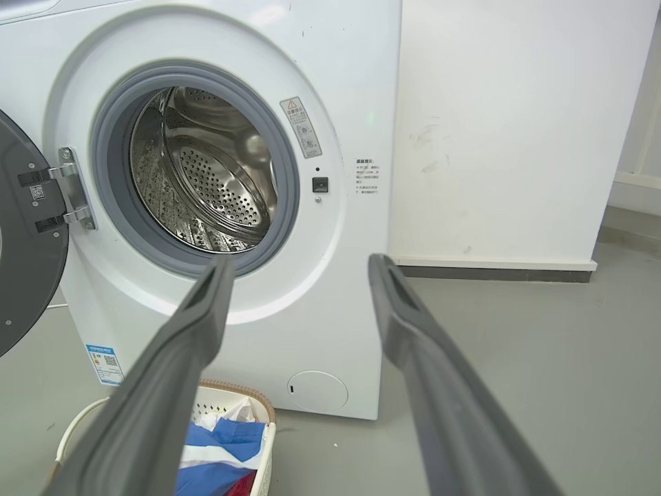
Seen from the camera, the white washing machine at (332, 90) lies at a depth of 16.1 inches.
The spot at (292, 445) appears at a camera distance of 25.2 inches.
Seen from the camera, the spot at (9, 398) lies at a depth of 27.6 inches.
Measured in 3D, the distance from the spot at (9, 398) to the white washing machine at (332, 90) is 38.2 inches.
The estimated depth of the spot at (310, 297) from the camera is 21.4 inches.
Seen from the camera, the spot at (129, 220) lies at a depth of 21.9 inches.
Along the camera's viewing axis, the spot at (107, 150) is 19.6 inches out.
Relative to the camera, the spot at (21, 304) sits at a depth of 18.8 inches.
